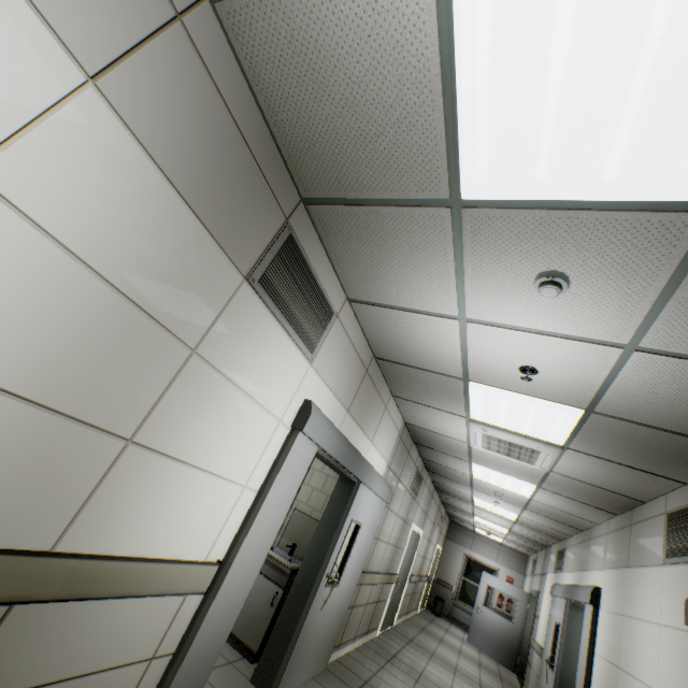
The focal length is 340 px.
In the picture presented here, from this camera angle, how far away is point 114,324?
4.66 ft

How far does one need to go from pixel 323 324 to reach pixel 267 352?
0.64 metres

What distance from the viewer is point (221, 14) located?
4.87 ft

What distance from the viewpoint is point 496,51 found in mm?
1199

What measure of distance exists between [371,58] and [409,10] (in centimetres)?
21

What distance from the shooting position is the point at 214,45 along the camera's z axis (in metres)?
1.54

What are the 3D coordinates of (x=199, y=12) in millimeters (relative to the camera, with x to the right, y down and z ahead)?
(-610, -1399, 1451)

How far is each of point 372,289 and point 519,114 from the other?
154 cm

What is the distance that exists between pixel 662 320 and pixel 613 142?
1088 millimetres

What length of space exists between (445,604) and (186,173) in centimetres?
1677

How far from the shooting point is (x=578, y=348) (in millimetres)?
2287

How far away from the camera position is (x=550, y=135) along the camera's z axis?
4.40 ft

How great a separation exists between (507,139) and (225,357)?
173cm

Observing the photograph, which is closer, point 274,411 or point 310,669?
point 274,411

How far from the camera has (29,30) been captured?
1.04m

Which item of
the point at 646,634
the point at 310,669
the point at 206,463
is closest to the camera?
the point at 206,463

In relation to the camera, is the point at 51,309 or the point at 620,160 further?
the point at 620,160

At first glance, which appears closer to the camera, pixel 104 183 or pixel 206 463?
pixel 104 183

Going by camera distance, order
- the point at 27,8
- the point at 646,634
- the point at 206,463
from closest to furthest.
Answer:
the point at 27,8
the point at 206,463
the point at 646,634

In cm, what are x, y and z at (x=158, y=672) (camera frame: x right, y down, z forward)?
(-110, 194, 203)

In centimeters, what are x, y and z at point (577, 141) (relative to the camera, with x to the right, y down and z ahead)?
(90, -78, 132)

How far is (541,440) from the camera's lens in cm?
377

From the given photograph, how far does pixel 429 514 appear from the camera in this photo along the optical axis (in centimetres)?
954
